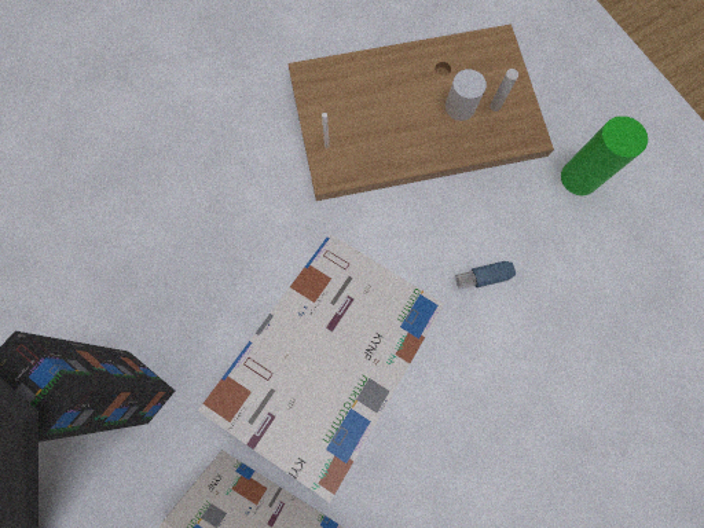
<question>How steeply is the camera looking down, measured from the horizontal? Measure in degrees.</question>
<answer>76</answer>
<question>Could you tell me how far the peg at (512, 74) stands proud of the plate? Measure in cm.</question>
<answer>4.8</answer>
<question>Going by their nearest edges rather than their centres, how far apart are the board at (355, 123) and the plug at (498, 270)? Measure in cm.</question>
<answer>8.8</answer>
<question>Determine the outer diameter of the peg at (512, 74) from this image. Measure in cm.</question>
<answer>1.0</answer>
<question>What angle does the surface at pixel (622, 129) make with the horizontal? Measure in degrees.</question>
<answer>0</answer>
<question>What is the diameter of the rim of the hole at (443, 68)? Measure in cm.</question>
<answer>1.5</answer>
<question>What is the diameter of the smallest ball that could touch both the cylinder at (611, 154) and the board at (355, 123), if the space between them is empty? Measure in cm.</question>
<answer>1.7</answer>
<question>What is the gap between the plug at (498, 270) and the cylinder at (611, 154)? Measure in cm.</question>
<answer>9.0</answer>
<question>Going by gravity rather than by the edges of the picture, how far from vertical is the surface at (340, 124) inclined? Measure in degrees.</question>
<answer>90</answer>
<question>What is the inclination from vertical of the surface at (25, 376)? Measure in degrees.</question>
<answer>90</answer>
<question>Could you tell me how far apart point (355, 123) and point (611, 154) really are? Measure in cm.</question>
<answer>21.0</answer>
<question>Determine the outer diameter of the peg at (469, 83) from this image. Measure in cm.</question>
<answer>2.8</answer>
